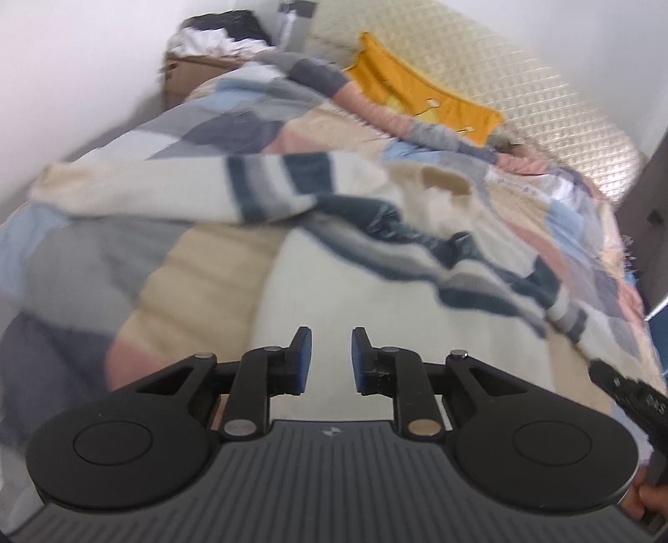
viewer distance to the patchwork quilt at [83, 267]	28.8 cm
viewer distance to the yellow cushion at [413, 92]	105.8 cm
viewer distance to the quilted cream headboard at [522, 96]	108.6 cm
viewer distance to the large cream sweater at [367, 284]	40.4 cm
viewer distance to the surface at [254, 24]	115.3 cm
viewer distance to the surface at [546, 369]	39.4 cm
